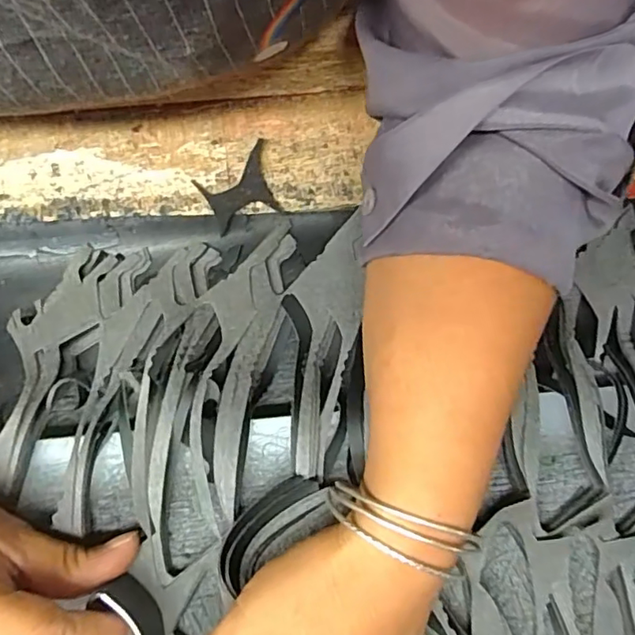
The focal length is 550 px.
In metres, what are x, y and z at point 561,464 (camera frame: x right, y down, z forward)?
(0.126, 0.075, 0.285)

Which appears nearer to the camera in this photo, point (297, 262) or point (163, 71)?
point (163, 71)

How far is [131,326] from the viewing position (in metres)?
0.32

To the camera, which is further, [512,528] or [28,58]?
[512,528]

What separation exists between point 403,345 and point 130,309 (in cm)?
17.4

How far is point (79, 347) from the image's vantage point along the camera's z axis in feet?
1.05

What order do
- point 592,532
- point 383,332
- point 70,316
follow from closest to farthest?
point 383,332
point 592,532
point 70,316

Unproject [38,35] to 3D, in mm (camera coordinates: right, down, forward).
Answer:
(-103, -104, 204)

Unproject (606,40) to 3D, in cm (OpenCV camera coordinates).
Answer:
(10.8, -10.3, 20.7)

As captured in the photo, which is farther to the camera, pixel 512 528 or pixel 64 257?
pixel 64 257

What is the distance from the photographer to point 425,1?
0.21 meters

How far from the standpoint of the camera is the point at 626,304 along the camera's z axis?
1.076ft

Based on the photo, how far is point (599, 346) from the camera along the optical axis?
0.31 meters

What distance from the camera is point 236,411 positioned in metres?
0.28

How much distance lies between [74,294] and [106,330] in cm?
3.2

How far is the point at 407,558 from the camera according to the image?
206 mm

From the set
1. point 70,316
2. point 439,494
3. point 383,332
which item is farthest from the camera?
point 70,316

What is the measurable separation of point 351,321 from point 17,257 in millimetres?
206

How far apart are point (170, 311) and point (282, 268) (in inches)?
2.81

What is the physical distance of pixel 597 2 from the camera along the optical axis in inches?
7.77

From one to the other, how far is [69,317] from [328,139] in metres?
0.19

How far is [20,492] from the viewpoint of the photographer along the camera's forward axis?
0.28 m

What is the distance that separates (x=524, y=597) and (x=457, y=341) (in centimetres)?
14.8
